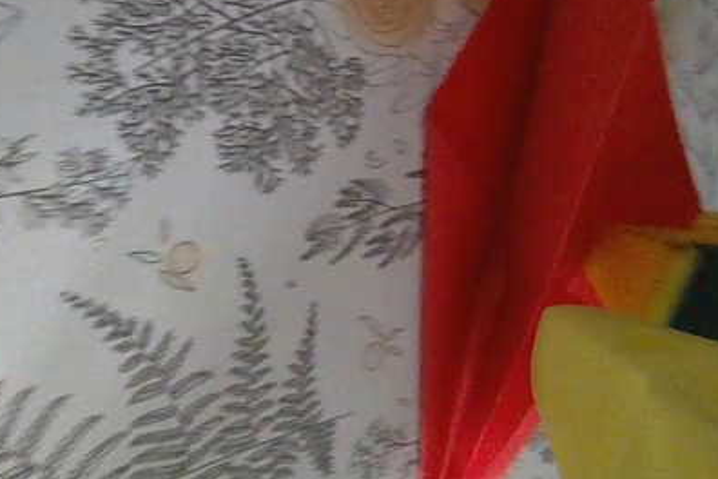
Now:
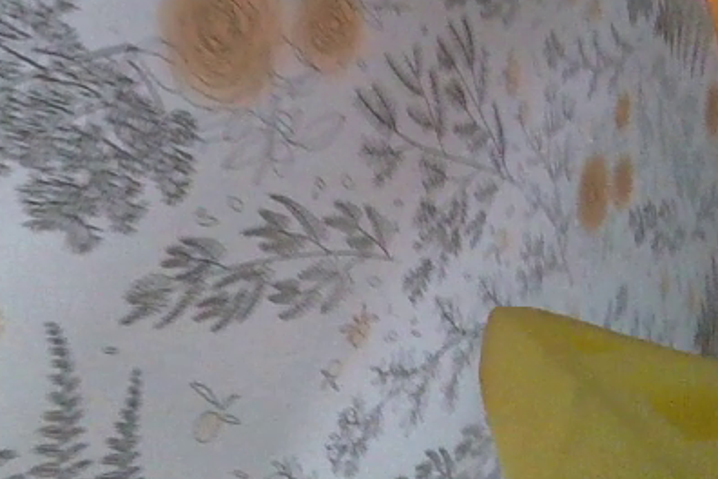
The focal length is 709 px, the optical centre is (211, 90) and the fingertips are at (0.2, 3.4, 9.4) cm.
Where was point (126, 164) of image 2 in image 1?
[304, 109]
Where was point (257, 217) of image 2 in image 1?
[419, 159]
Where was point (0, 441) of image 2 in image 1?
[200, 363]
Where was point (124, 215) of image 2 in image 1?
[302, 157]
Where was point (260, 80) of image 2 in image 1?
[423, 26]
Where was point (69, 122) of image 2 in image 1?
[255, 70]
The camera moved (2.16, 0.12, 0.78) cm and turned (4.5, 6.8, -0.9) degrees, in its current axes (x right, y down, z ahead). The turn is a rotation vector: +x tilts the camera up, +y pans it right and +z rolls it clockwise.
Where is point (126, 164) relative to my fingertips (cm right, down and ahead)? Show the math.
Match in image 1: (304, 109)
Lens distortion: small
With the camera's turn undone = (304, 109) rotated by (-4.5, -6.8, 0.9) degrees = (219, 165)
Parallax in x = 219 - 126 = 93 px
Pixels from centre = 219 - 211 = 8 px
Depth = (focal length * move right - pixels from centre * move ahead) / parallax = (709 * 2.16 - 8 * 0.78) / 93 = (1531.44 - 6.24) / 93 = 1525.2 / 93 = 16.4 cm
Right of the camera = (x - centre x) * depth / focal length = (126 - 211) * 16.4 / 709 = -2.0 cm
Down from the camera = (y - centre y) * depth / focal length = (164 - 90) * 16.4 / 709 = 1.7 cm
Offset = (right, down, depth) - fingertips = (-2.0, 1.7, 16.4) - (0.2, 3.4, 9.4) = (-2.2, -1.7, 7.0) cm
Would the fingertips close on that exact spot? no
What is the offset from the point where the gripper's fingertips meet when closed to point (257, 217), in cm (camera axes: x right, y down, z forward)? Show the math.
Match in image 1: (419, 159)
Lens distortion: small
With the camera's turn undone = (419, 159) rotated by (-4.5, -6.8, 0.9) degrees = (330, 216)
Parallax in x = 330 - 257 = 73 px
Pixels from centre = 330 - 211 = 119 px
Depth = (focal length * move right - pixels from centre * move ahead) / parallax = (709 * 2.16 - 119 * 0.78) / 73 = (1531.44 - 92.82) / 73 = 1438.62 / 73 = 19.7 cm
Right of the camera = (x - centre x) * depth / focal length = (257 - 211) * 19.7 / 709 = 1.3 cm
Down from the camera = (y - centre y) * depth / focal length = (217 - 90) * 19.7 / 709 = 3.5 cm
Offset = (right, down, depth) - fingertips = (1.3, 3.5, 19.7) - (0.2, 3.4, 9.4) = (1.1, 0.1, 10.3) cm
Would the fingertips close on that exact spot? no
